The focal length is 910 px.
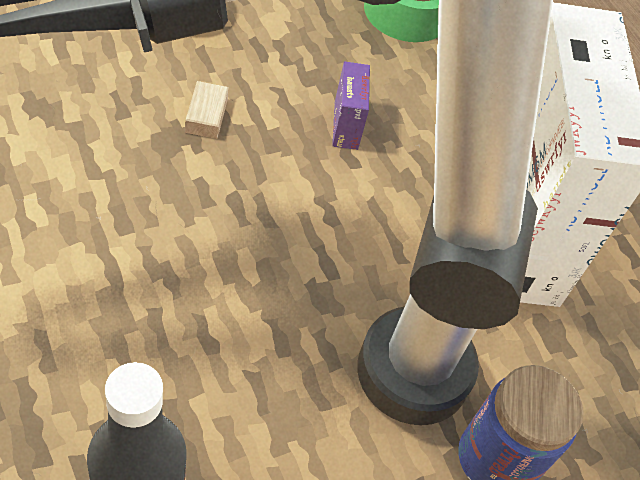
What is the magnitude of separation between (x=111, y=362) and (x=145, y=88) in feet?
1.02

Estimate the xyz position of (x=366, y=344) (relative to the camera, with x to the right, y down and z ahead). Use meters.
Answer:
(0.038, 0.086, 0.746)

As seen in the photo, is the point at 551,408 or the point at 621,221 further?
the point at 621,221

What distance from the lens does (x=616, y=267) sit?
873 mm

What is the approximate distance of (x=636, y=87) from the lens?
2.363 feet

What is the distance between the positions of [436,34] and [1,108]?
1.556ft

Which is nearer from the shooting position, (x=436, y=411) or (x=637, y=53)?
(x=436, y=411)

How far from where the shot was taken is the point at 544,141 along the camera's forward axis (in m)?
0.74

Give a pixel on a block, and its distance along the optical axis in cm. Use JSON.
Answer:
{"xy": [206, 110], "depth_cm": 88.5}

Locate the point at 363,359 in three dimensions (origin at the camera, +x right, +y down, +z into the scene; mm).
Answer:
(36, 98, 741)

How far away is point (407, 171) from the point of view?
0.91 m

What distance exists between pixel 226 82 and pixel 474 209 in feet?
1.50

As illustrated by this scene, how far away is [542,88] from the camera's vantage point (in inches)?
29.97

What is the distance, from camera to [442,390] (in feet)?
2.39

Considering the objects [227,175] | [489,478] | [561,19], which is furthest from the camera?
[227,175]

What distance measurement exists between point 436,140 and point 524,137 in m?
0.06

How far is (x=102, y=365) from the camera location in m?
0.74

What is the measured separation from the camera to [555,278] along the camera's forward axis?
798 millimetres
